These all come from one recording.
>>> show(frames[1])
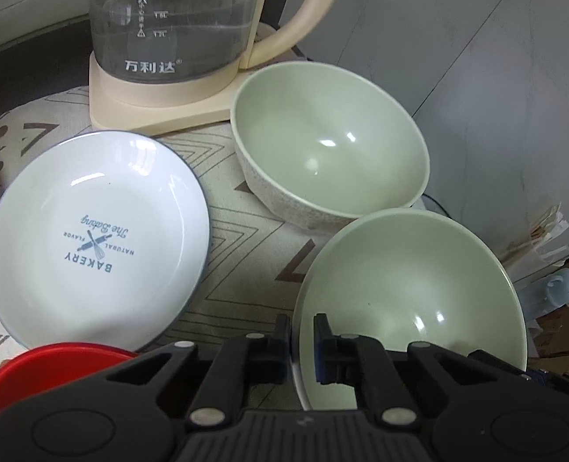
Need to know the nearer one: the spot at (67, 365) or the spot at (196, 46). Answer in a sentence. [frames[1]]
The spot at (67, 365) is closer.
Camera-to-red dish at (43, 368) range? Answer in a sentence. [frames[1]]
It's 11.3cm away.
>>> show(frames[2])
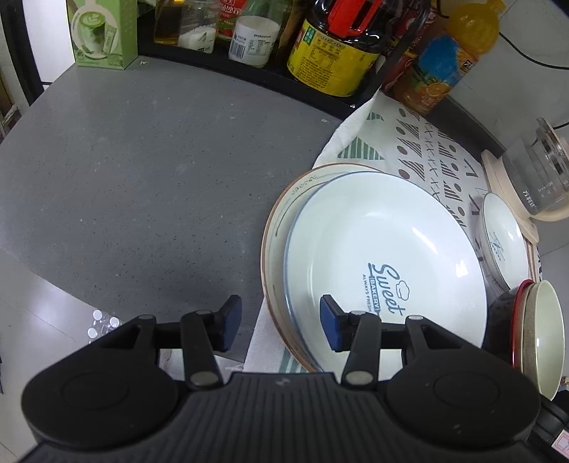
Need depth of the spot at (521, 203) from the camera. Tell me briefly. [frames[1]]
66.7cm or so.
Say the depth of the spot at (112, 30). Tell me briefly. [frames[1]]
Around 18.3cm.
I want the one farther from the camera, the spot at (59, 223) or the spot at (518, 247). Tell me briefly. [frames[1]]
The spot at (518, 247).
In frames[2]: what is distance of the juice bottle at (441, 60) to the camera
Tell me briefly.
Around 28.1cm.
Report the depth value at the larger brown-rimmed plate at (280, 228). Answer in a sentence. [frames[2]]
The camera is 18.5cm from the larger brown-rimmed plate at (280, 228).
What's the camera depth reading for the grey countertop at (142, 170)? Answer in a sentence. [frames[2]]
It's about 21.1cm away.
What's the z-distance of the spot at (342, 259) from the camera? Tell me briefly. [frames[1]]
About 18.7cm from the camera.
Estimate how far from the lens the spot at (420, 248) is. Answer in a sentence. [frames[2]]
The spot at (420, 248) sits about 22.7cm away.
